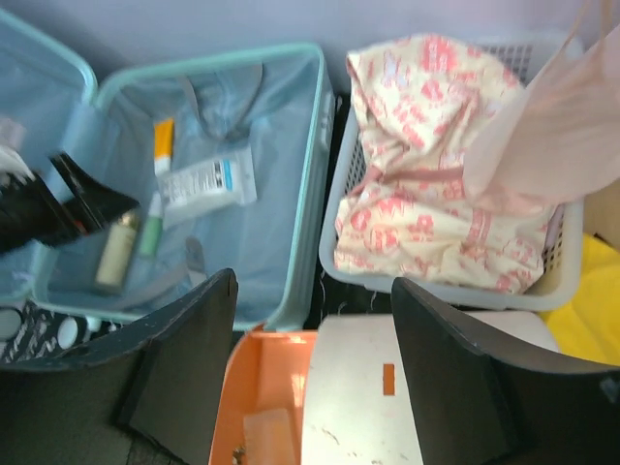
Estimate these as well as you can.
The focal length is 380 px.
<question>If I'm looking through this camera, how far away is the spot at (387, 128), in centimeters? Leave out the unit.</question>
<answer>45.5</answer>
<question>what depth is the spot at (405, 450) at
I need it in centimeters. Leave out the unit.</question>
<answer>22.3</answer>
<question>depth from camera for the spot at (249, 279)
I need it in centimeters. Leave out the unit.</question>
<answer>55.1</answer>
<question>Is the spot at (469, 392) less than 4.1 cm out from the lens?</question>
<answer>no</answer>
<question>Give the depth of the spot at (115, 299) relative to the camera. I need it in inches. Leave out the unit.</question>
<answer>23.9</answer>
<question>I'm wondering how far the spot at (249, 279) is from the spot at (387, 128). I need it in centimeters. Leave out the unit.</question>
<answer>28.2</answer>
